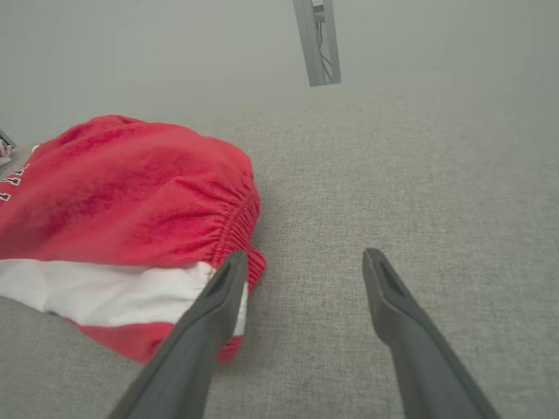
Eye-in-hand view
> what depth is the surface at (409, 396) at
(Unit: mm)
61 millimeters
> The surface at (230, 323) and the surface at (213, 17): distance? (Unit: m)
0.691 meters
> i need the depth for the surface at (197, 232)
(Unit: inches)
5.3 inches
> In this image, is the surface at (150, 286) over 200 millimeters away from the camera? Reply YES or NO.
NO
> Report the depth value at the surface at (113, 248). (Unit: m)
0.145 meters
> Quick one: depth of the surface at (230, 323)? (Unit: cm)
8.2 centimeters
